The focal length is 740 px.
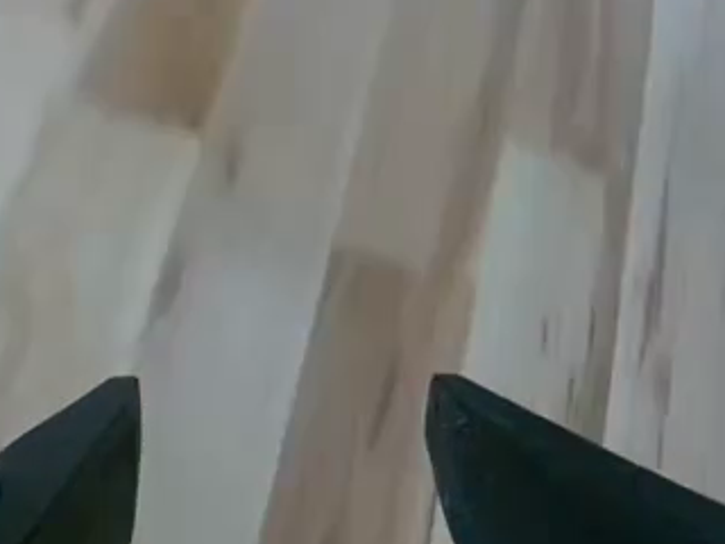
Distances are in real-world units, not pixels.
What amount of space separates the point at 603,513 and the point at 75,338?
142mm

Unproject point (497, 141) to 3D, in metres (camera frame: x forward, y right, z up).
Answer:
(0.233, 0.039, 0.039)

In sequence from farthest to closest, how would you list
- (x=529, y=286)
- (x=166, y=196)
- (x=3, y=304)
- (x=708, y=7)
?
(x=708, y=7) → (x=529, y=286) → (x=166, y=196) → (x=3, y=304)

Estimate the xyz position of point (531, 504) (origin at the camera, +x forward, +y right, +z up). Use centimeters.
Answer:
(8.2, 1.8, -2.5)

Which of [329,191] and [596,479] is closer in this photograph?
[596,479]

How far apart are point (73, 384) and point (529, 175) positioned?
14.6 cm

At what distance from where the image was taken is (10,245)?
0.584 feet

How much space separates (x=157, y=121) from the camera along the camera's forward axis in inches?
7.88

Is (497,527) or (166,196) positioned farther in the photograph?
(166,196)

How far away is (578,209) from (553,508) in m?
0.170

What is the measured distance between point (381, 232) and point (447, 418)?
115 millimetres

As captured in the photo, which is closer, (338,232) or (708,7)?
(338,232)

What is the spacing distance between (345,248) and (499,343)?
5.1 centimetres

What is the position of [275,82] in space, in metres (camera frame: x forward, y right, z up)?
(0.215, -0.026, 0.055)

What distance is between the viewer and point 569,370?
8.64 inches

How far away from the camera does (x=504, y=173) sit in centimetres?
23.1

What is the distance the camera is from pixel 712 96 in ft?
0.867

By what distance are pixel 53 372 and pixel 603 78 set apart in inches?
7.59

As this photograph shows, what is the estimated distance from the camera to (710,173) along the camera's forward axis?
0.255 meters

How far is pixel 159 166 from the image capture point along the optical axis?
19.7cm

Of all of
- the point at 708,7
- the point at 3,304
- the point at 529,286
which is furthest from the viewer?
the point at 708,7

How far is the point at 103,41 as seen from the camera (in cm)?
20.1

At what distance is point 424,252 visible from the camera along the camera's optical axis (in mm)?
215
